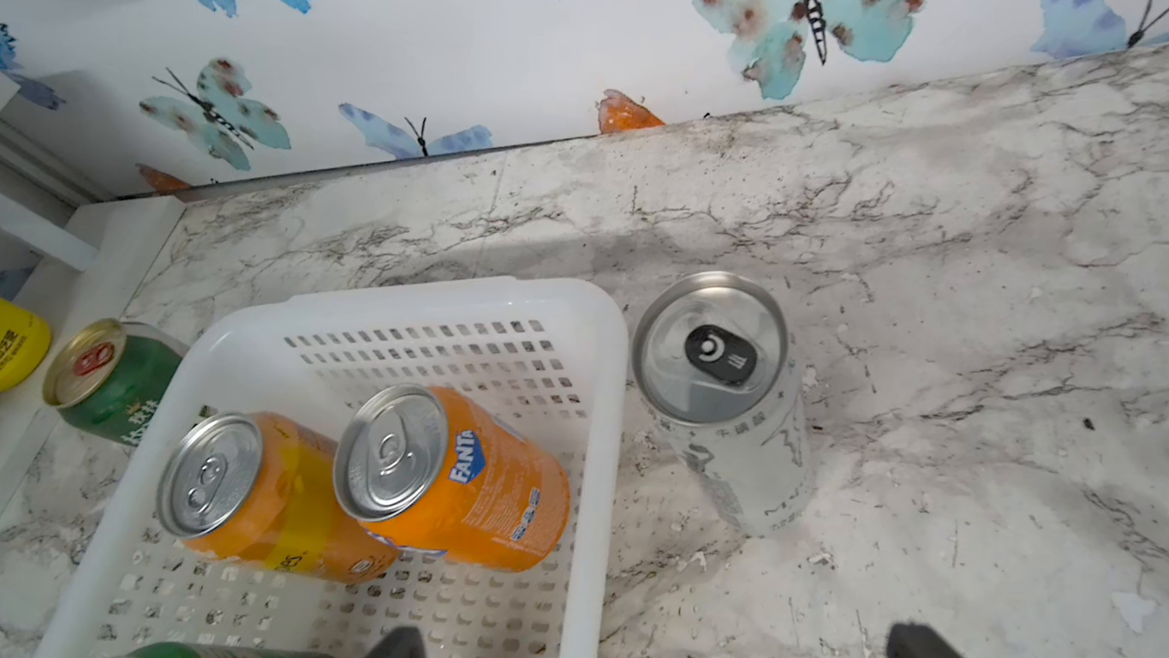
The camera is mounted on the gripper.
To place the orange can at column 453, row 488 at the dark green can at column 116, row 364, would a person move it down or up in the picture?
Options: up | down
up

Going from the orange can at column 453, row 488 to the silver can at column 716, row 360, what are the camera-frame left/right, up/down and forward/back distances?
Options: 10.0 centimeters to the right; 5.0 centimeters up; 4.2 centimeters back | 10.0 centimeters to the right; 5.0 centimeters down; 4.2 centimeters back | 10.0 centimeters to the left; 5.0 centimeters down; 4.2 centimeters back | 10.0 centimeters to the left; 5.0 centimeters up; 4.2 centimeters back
10.0 centimeters to the right; 5.0 centimeters up; 4.2 centimeters back

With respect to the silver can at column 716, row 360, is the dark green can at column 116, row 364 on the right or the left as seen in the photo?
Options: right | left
left

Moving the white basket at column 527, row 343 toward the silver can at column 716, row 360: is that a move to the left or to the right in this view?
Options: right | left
right

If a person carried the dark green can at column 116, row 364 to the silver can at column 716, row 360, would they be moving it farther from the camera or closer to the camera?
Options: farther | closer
closer

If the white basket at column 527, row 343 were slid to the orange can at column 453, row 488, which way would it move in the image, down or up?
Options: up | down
down

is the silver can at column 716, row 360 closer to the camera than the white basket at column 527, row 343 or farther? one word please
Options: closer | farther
closer

